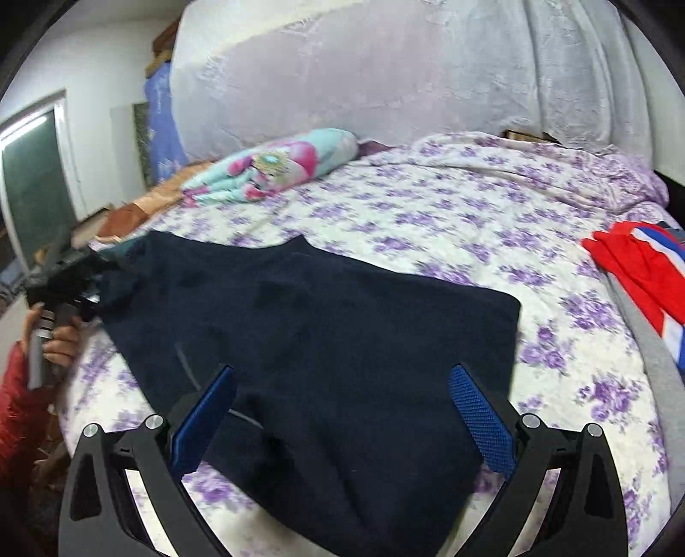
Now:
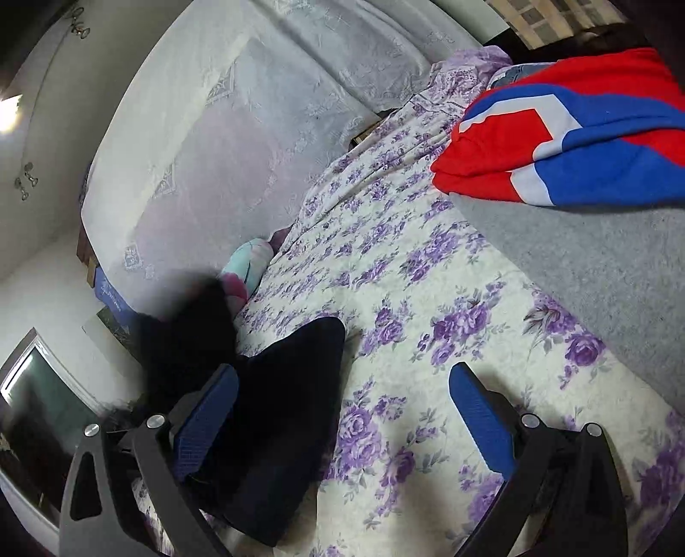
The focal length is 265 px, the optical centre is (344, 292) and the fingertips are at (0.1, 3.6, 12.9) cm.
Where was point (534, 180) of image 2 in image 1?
[676, 337]
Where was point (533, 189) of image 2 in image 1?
[672, 342]
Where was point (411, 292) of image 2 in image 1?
[580, 337]
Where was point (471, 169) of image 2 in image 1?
[637, 277]
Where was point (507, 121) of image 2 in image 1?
[677, 277]
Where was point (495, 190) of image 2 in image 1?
[649, 313]
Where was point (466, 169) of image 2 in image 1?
[633, 272]
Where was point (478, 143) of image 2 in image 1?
[649, 264]
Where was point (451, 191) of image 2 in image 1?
[612, 272]
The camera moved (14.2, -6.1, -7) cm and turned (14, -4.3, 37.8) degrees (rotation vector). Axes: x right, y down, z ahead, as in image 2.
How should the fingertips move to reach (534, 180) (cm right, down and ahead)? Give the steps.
In image 1: (676, 337)
Lens distortion: too large to triangulate
Depth ≈ 13.9 cm
Right of the camera ≈ 13.5 cm
Down from the camera ≈ -8.0 cm
From the fingertips = (right, down, depth) - fingertips = (13.5, -8.0, 13.9) - (0.1, 3.6, 12.9) = (13.4, -11.6, 1.0) cm
Would the fingertips close on that exact spot? no
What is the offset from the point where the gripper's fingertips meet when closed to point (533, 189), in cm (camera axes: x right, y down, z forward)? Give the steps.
In image 1: (672, 342)
Lens distortion: too large to triangulate
Depth ≈ 14.1 cm
Right of the camera ≈ 13.4 cm
Down from the camera ≈ -7.3 cm
From the fingertips = (right, down, depth) - fingertips = (13.4, -7.3, 14.1) - (0.1, 3.6, 12.9) = (13.3, -10.9, 1.2) cm
Would the fingertips close on that exact spot? no
